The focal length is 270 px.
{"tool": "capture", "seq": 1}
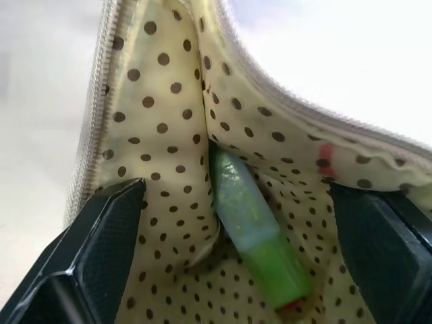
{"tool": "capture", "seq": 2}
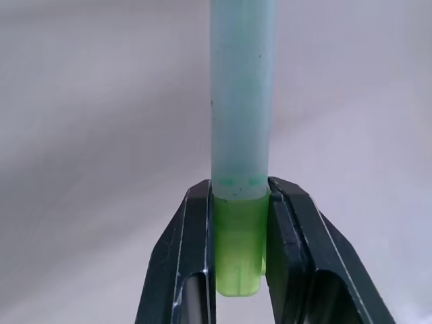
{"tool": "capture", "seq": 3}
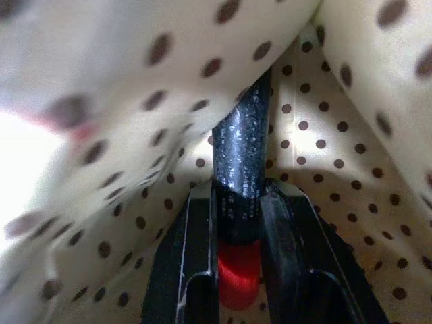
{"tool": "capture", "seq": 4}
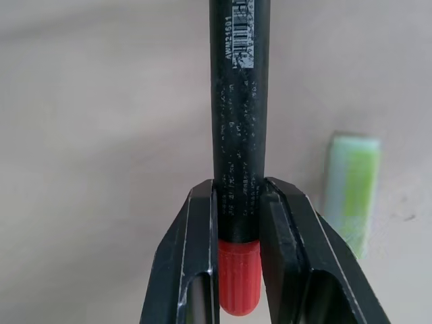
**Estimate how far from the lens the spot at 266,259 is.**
Approx. 7.7 cm

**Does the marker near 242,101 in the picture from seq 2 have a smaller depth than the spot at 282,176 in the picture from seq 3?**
Yes

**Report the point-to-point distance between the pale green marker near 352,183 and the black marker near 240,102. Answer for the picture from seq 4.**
Approx. 10.4 cm

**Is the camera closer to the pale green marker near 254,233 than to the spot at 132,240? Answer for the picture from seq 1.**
No

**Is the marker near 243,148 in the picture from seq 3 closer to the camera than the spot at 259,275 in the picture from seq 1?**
Yes

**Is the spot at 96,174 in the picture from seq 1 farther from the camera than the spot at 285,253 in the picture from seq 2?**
Yes

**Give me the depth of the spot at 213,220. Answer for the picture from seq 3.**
Approx. 7.4 cm

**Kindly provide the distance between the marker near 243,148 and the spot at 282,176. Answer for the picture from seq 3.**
Approx. 3.9 cm

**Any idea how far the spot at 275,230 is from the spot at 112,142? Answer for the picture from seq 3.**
Approx. 4.7 cm

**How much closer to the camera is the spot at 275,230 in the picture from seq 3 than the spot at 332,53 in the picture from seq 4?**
6.1 cm

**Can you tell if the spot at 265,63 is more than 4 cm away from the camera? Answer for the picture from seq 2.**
Yes

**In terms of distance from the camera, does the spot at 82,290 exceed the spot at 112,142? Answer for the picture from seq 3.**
Yes

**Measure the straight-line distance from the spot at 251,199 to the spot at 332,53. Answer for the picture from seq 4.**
Approx. 9.4 cm

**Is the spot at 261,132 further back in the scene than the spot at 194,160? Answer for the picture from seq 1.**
No

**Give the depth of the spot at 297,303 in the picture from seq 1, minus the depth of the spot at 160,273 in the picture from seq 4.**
5.7 cm

